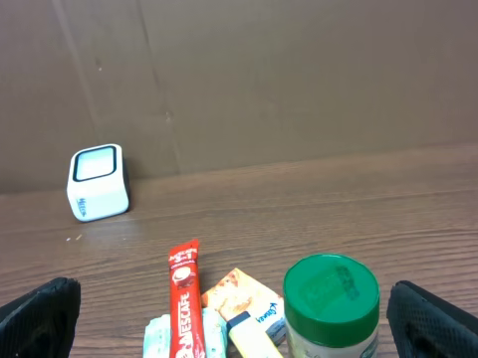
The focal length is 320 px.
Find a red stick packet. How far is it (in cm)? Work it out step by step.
Position in the image: (185, 311)
Endpoints: (170, 298), (200, 298)
Span in the image = 200 − 170 = 30 px
Physical span ≈ 2.7 cm
Depth = focal length × physical span / span in the image = 320 × 2.7 / 30 = 28.8 cm
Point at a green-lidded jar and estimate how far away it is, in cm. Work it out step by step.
Position in the image: (330, 286)
Endpoints: (285, 305), (378, 305)
Span in the image = 378 − 285 = 93 px
Physical span ≈ 5.9 cm
Depth = focal length × physical span / span in the image = 320 × 5.9 / 93 = 20.3 cm
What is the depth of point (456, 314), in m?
0.070
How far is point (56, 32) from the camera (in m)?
0.551
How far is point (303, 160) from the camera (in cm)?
61.6
